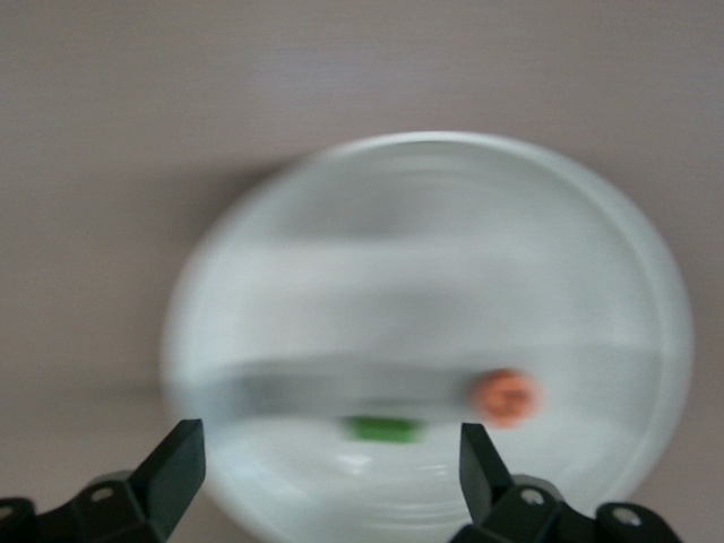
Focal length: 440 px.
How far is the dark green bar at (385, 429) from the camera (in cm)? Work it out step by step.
True span ≈ 3.1 cm
Opposite edges: (347, 427), (416, 432)
Apparent span = √((416 − 347)² + (432 − 427)²) = 69 px
Distance from the camera = focal length × true span ÷ apparent span = 440 × 3.1 ÷ 69 = 19.8 cm
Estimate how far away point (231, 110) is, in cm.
16.8
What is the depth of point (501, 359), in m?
0.19
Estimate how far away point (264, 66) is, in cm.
16.3
